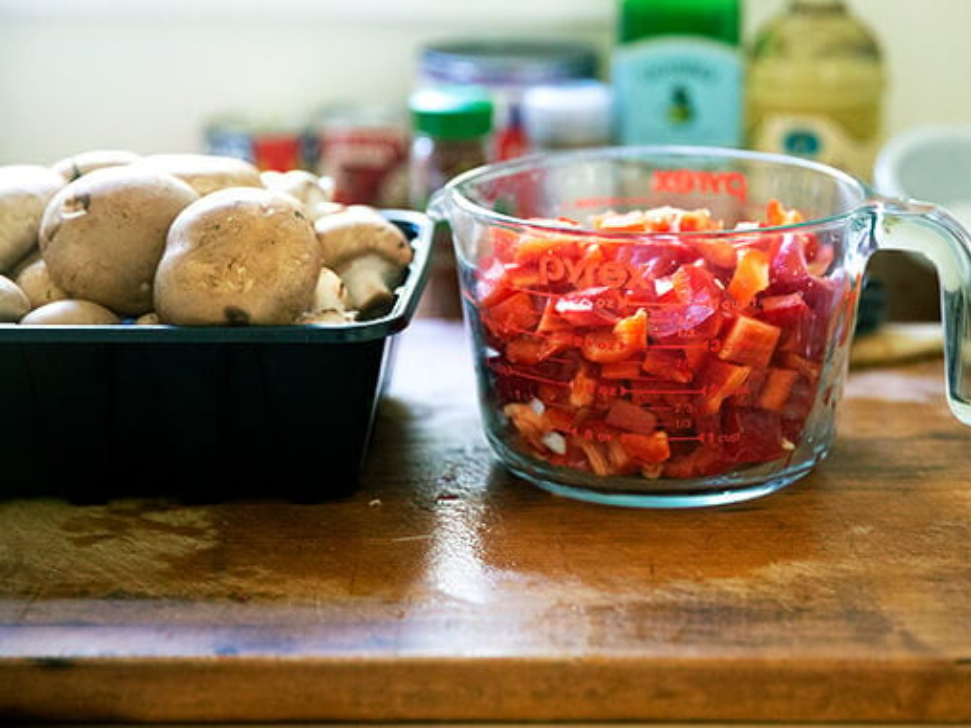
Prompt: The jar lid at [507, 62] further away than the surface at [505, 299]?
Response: Yes.

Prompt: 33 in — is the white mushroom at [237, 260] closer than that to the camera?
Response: Yes.

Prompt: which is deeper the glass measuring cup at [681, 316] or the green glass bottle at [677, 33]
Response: The green glass bottle.

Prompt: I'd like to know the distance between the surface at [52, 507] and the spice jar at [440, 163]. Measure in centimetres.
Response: ~24.0 cm.

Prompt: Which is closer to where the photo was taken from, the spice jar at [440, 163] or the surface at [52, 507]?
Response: The surface at [52, 507].

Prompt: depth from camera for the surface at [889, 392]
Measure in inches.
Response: ~30.0 in.

